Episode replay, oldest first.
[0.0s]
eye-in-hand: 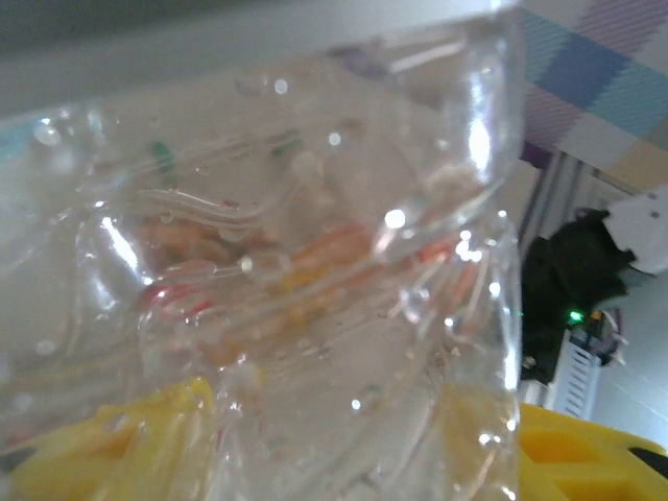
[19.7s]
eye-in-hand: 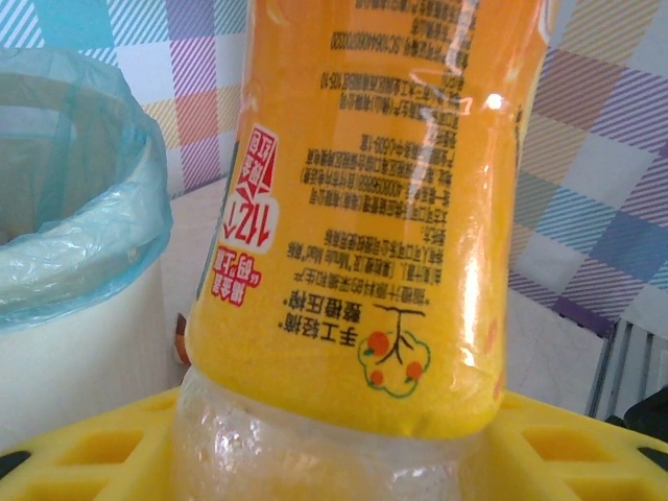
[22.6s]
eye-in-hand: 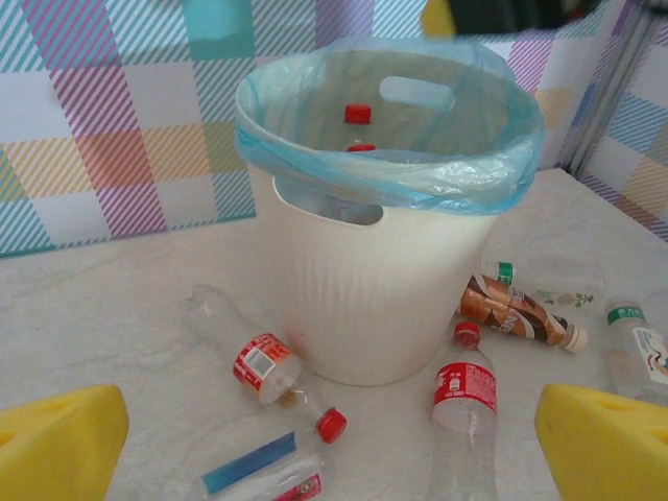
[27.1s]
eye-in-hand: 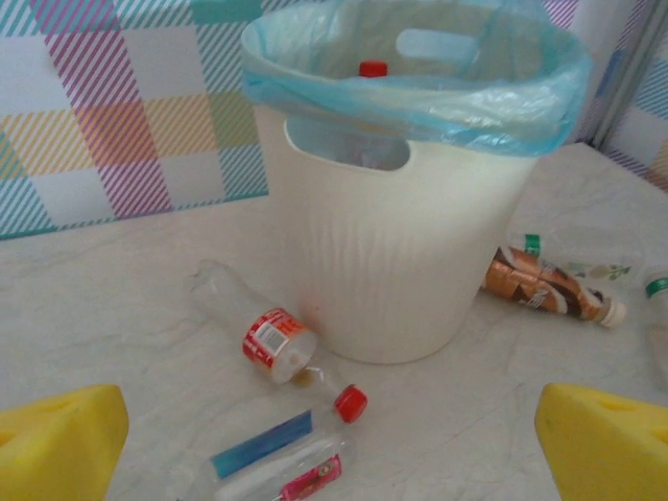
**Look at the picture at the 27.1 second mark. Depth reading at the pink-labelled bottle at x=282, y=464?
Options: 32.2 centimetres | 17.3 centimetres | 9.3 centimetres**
32.2 centimetres

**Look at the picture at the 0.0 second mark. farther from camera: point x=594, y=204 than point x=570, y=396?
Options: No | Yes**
Yes

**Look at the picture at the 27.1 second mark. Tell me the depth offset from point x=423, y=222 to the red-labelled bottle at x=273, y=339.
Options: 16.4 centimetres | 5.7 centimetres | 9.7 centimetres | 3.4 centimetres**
9.7 centimetres

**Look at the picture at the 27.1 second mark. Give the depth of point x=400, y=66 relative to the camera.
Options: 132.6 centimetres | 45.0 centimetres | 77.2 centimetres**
45.0 centimetres

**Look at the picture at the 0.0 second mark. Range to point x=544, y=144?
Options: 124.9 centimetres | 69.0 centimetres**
69.0 centimetres

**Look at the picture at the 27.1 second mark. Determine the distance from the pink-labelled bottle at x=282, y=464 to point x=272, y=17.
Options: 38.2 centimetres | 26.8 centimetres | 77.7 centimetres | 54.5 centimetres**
38.2 centimetres

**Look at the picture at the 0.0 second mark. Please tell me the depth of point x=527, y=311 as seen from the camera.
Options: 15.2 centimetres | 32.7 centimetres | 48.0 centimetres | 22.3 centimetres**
48.0 centimetres

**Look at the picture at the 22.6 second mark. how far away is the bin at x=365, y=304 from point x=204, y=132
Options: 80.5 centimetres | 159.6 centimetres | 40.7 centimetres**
40.7 centimetres

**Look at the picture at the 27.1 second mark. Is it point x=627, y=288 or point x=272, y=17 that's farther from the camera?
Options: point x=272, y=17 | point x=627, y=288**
point x=627, y=288

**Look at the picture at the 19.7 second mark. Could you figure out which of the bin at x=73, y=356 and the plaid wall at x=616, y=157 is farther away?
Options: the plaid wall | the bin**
the plaid wall

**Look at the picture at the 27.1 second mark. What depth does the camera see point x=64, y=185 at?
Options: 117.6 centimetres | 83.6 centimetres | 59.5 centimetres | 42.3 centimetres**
59.5 centimetres

